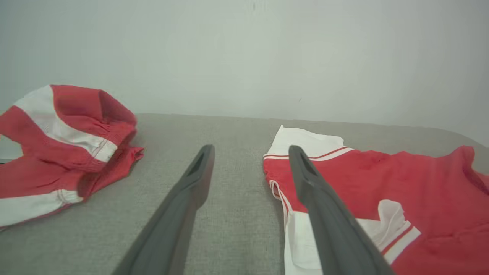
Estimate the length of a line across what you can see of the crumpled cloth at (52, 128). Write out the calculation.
Physical span ≈ 13.1 cm
Endpoints: (39, 88), (77, 203)
Apparent span = √((77 − 39)² + (203 − 88)²) = 121 px
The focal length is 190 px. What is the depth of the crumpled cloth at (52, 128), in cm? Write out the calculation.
Distance from the camera = focal length × physical span ÷ apparent span = 190 × 13.1 ÷ 121 = 20.6 cm
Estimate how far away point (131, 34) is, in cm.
48.6
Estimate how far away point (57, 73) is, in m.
0.512
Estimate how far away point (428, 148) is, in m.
0.383
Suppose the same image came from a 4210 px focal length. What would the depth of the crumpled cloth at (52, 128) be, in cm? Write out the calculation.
Distance from the camera = focal length × physical span ÷ apparent span = 4210 × 13.1 ÷ 121 = 455.8 cm
